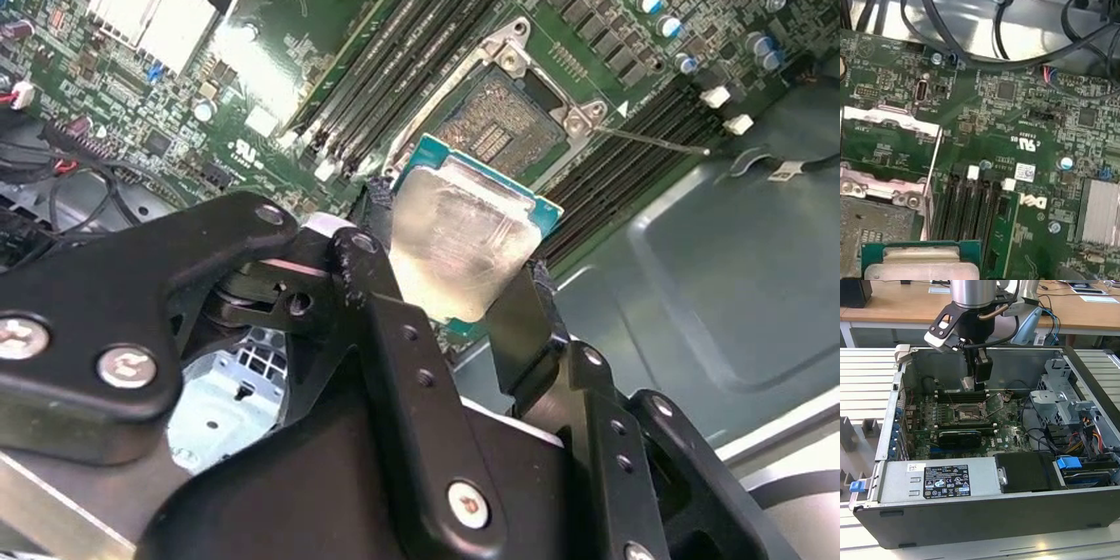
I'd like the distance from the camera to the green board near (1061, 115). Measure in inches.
12.0

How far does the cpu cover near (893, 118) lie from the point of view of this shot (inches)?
11.1

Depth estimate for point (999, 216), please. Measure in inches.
10.9

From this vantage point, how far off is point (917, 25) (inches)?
12.0

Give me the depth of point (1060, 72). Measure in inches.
12.1

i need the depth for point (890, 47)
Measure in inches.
11.3

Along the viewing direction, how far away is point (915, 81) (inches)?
11.4

